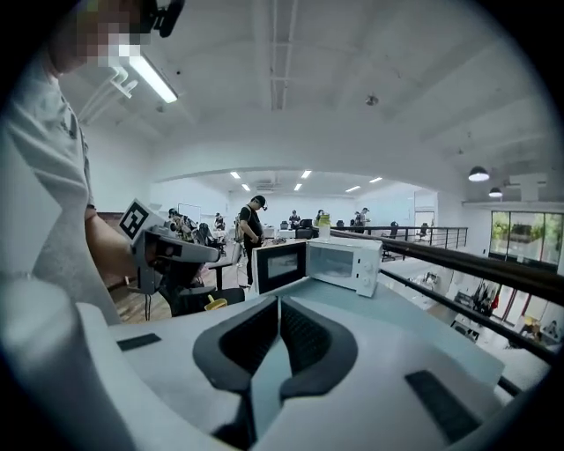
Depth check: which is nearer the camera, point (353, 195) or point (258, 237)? point (258, 237)
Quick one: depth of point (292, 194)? 596 cm
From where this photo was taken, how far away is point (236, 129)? 214 cm
